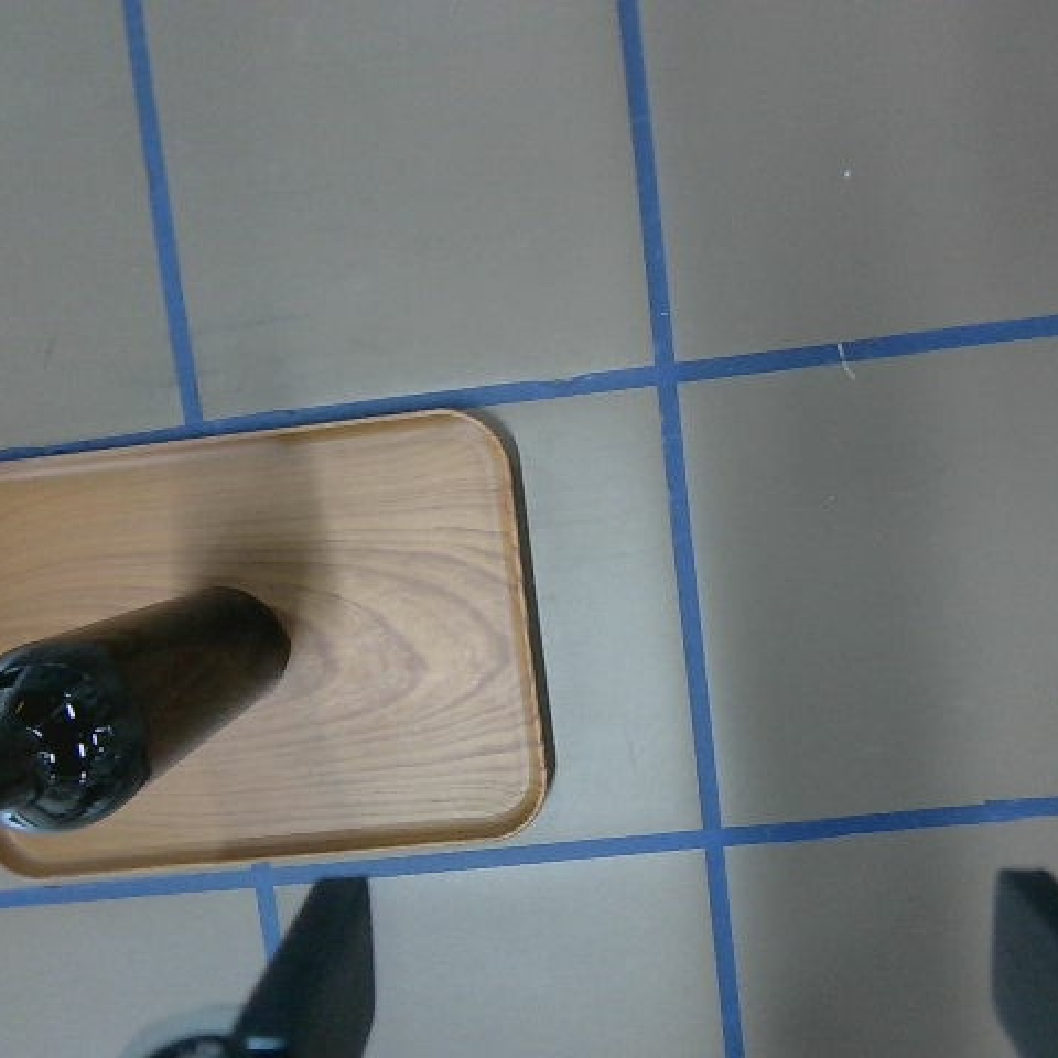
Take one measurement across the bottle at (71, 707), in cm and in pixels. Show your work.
Physical size ≈ 7.0 cm
Edges: (50, 639), (106, 816)
Size in the image = √((106 - 50)² + (816 - 639)²) = 186 px
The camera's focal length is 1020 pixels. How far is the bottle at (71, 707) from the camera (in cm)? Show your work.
Depth = focal length · physical size / size in the image = 1020 · 7.0 / 186 = 38.4 cm
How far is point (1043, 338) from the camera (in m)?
0.49
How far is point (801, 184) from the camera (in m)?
0.49
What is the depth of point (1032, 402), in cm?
49.6
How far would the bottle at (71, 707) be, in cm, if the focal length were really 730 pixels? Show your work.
Depth = focal length · physical size / size in the image = 730 · 7.0 / 186 = 27.5 cm
